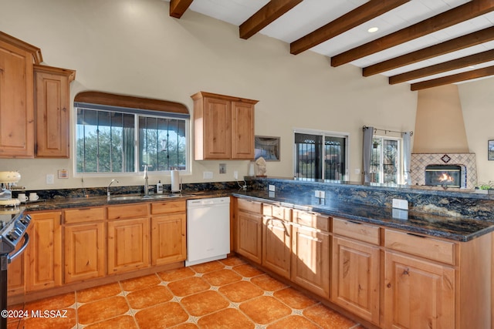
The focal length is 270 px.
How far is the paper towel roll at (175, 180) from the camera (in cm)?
372.4
